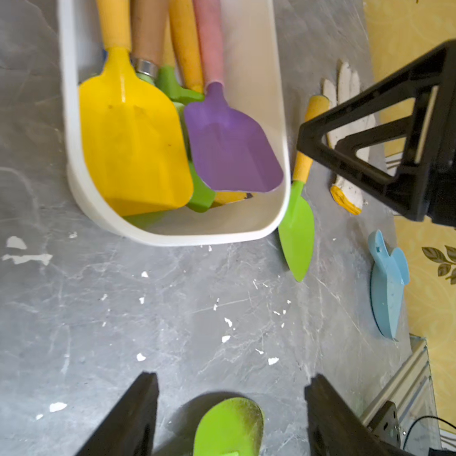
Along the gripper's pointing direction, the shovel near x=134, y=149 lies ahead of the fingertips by 130 millimetres.
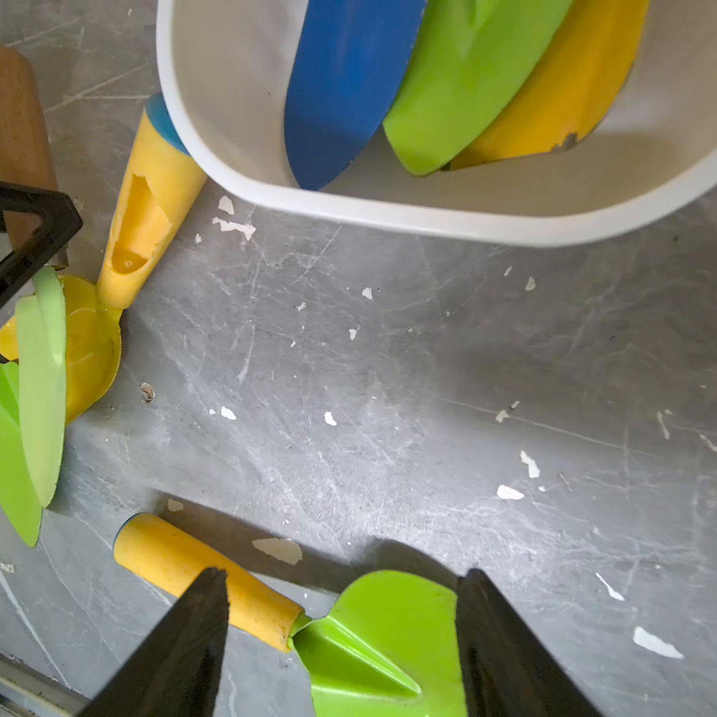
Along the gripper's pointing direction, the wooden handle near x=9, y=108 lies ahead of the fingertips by 138 millimetres.
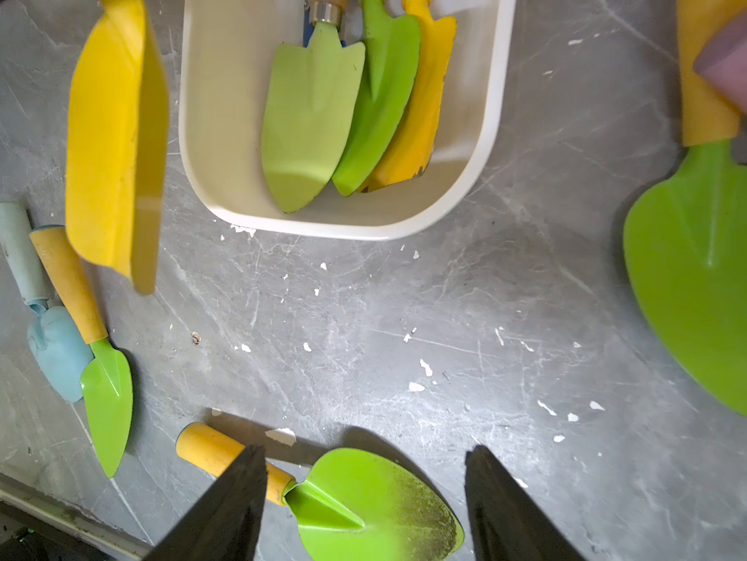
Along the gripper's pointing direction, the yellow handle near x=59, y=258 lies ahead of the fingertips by 190 millimetres.
